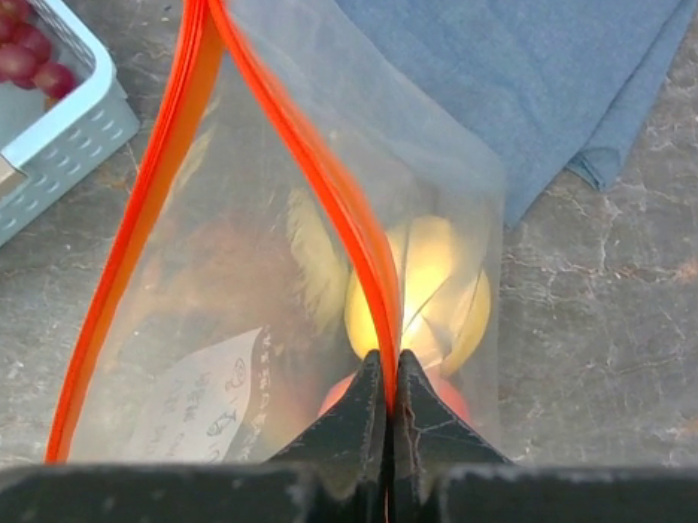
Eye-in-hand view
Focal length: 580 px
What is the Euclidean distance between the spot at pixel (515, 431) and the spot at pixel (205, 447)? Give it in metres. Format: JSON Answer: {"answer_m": 0.182}
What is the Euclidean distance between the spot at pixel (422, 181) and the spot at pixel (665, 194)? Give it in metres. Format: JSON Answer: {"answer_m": 0.167}
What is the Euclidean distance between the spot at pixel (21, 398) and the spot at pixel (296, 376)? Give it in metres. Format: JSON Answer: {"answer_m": 0.151}
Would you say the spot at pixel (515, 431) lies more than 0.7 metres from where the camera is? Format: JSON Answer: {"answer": false}
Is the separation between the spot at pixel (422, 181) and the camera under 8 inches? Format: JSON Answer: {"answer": false}
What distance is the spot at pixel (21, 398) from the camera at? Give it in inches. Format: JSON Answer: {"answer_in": 13.1}
